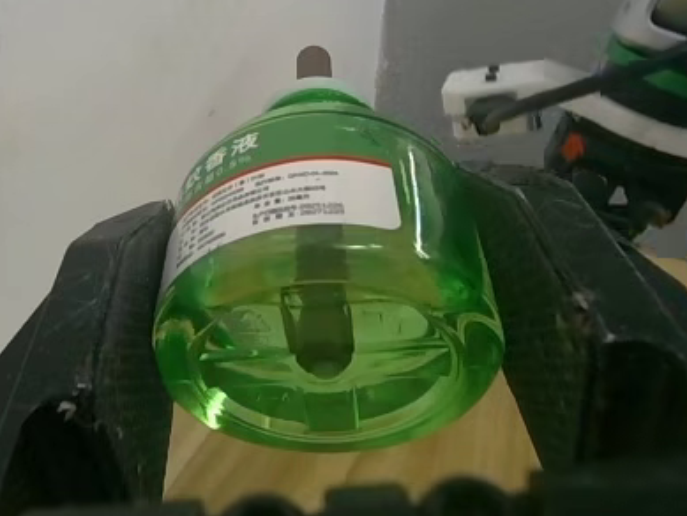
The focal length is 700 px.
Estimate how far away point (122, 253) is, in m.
0.082
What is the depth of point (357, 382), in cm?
8.9
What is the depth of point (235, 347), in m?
0.084
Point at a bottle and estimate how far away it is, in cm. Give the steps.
Pixel: (325, 315)
Edges: (157, 309), (476, 229)
Apparent size = sqrt((476 - 157)^2 + (309 - 229)^2) = 329 px
Actual size ≈ 4.0 cm
Depth = focal length * actual size / apparent size = 700 * 4.0 / 329 = 8.5 cm
